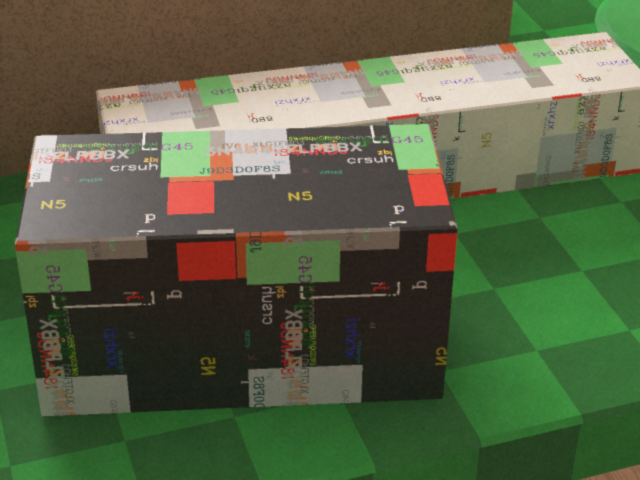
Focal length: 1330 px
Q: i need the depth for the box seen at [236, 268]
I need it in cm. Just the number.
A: 38.9
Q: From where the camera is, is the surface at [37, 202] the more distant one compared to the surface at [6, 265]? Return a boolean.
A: false
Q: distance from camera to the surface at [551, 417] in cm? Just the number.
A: 42.1
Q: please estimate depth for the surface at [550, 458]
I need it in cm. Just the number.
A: 42.6
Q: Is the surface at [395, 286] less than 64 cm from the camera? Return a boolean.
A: true
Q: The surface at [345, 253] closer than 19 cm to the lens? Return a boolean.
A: false
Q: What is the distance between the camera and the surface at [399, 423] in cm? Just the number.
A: 41.8
